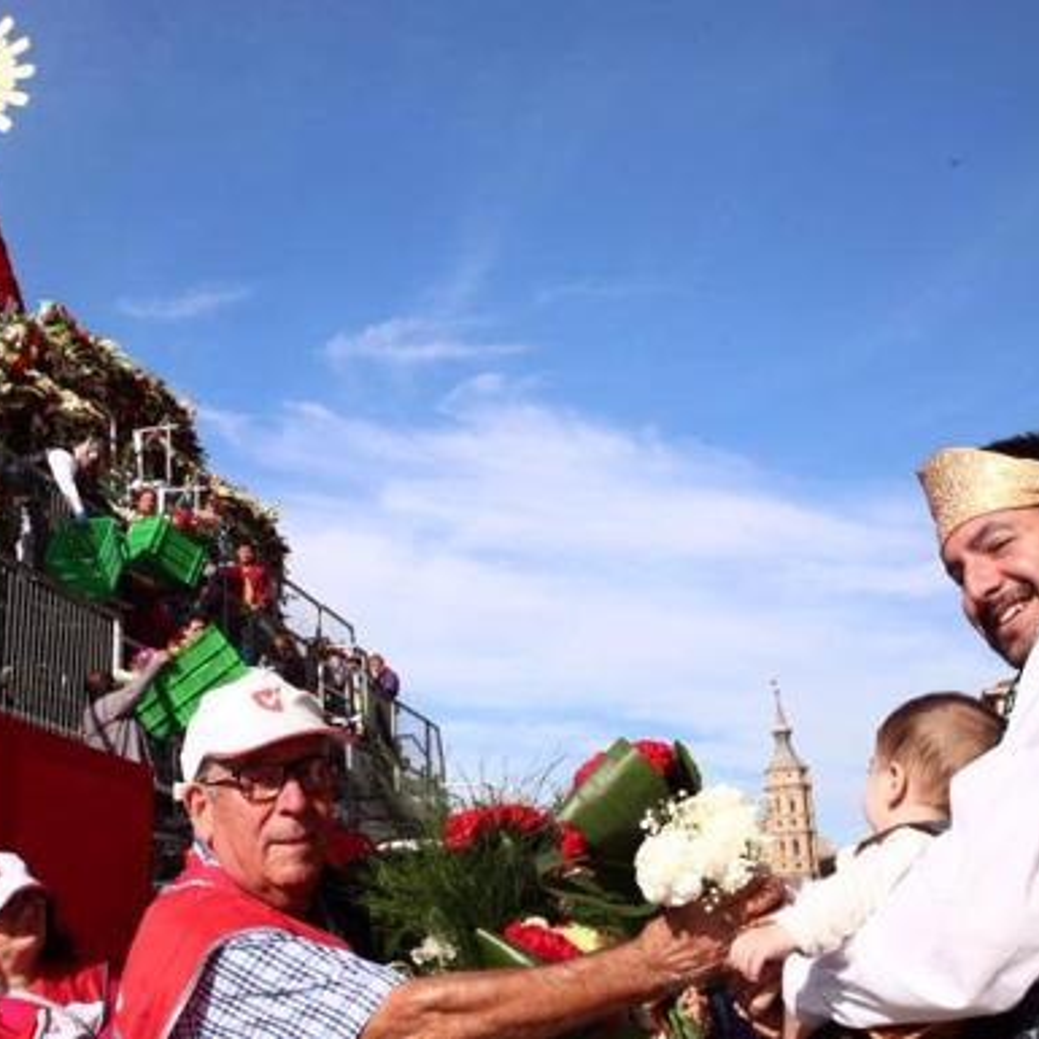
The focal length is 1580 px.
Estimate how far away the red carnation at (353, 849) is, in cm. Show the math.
Edges: (326, 849), (375, 849)
True size ~ 11.4 cm
Size in the image = 375 - 326 = 49 px
Distance = focal length * true size / size in the image = 1580 * 11.4 / 49 = 367.6 cm
